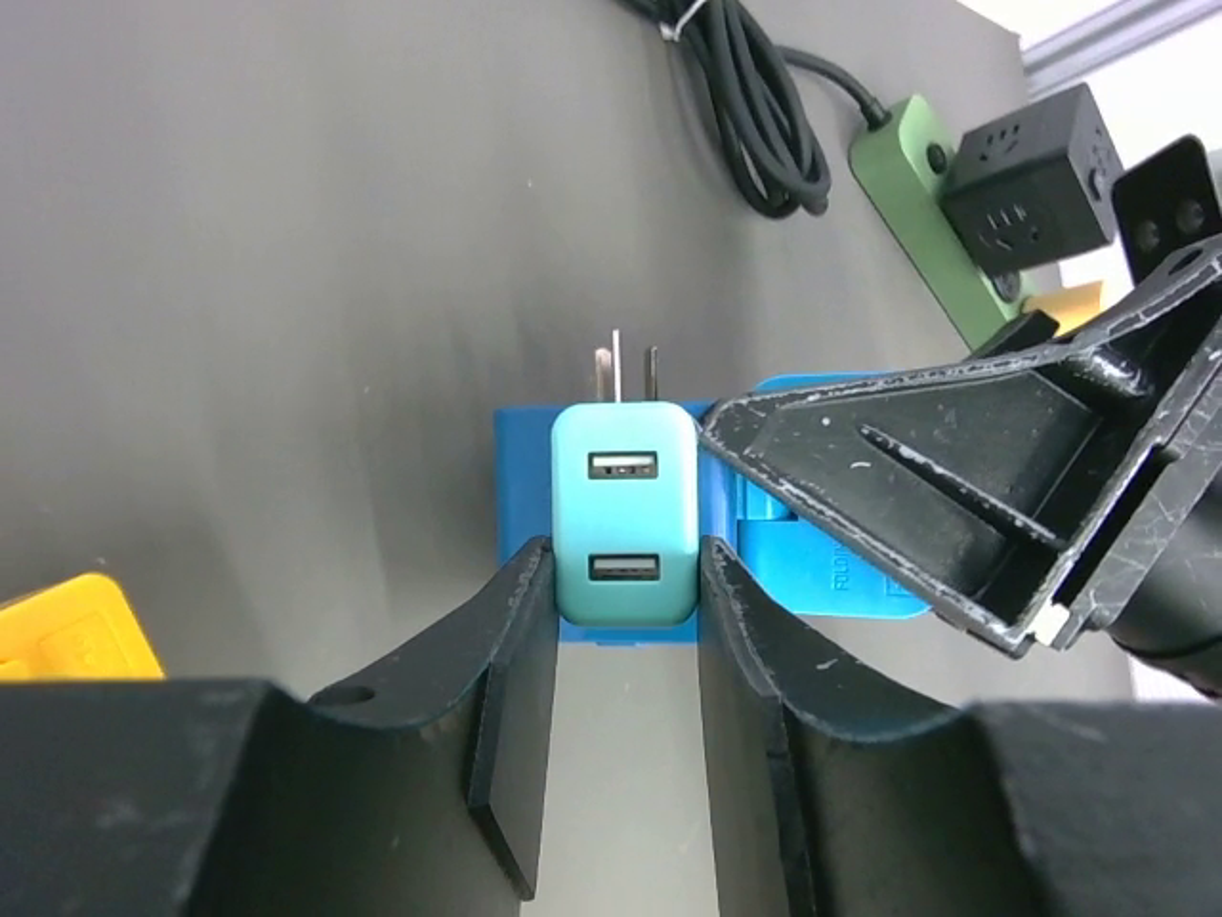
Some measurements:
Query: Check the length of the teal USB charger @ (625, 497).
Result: 0.039m
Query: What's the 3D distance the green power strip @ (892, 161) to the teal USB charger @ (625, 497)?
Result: 0.318m
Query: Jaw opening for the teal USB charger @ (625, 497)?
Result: 0.025m
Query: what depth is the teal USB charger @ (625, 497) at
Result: 0.129m
